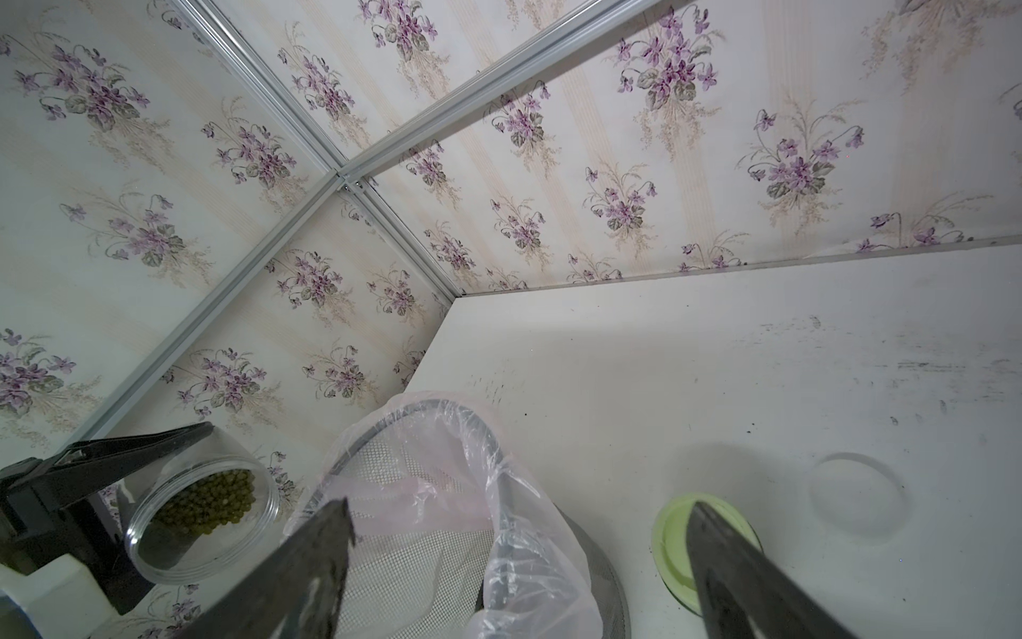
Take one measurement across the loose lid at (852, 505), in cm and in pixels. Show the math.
Real span ≈ 7.5 cm
Edges: (840, 531), (875, 460)
Span in the image = √((875 - 840)² + (531 - 460)²) = 79 px
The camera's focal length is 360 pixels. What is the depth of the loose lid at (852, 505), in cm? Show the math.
Distance = focal length · real span / span in the image = 360 · 7.5 / 79 = 34.2 cm
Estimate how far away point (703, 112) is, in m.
0.472
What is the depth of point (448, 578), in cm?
41.6
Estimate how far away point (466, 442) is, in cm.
27.2
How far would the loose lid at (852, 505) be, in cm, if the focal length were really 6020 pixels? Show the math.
Distance = focal length · real span / span in the image = 6020 · 7.5 / 79 = 571.5 cm
